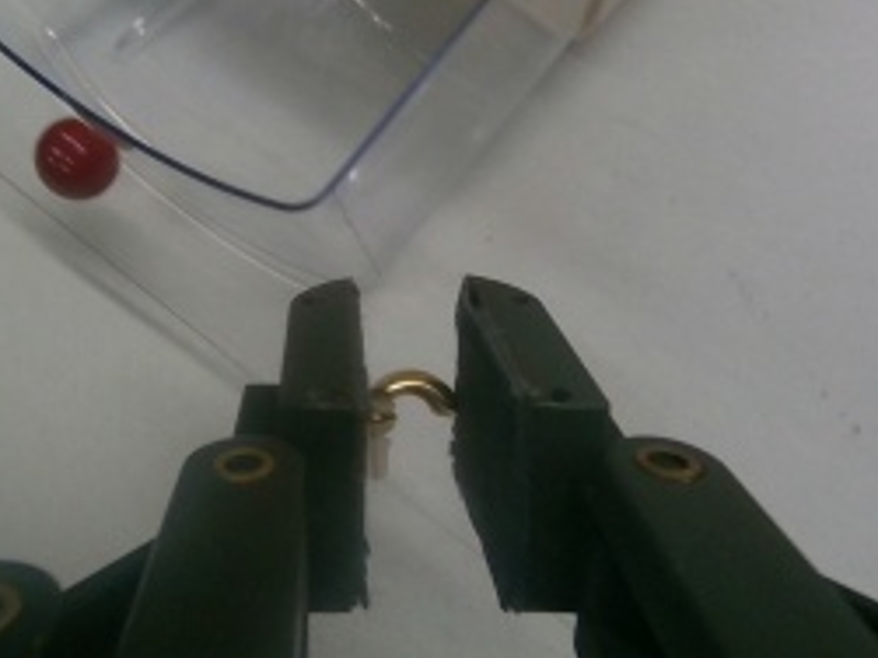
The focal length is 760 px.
Please tell me the depth of the small red knob at (78, 152) as seen from the camera. Give it in mm. Roughly is fine. Answer: 154
How much is the width of the small red knob at (78, 152) in mm? Roughly is fine. Answer: 16
